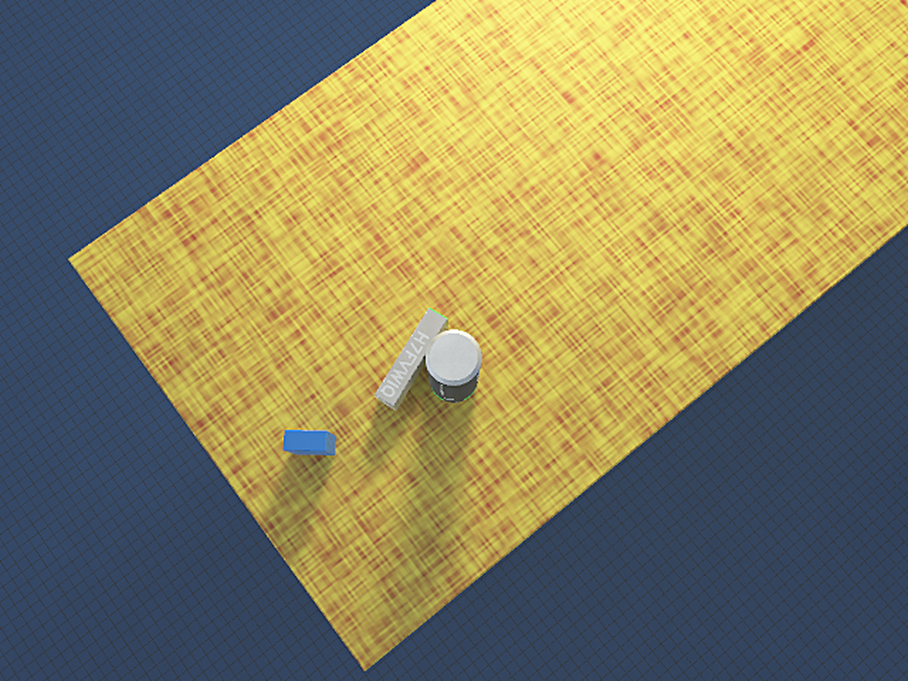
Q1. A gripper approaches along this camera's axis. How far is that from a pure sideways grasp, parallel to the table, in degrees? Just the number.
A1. 78

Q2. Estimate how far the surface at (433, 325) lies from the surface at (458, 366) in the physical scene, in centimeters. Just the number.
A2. 11.4

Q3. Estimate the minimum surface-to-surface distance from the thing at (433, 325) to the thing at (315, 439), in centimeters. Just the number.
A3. 5.9

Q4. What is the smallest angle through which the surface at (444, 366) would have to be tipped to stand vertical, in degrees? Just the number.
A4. 90

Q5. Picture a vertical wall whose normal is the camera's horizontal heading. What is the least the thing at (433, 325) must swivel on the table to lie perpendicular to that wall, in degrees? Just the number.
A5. 31

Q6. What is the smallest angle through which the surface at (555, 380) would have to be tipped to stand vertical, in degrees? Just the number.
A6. 90

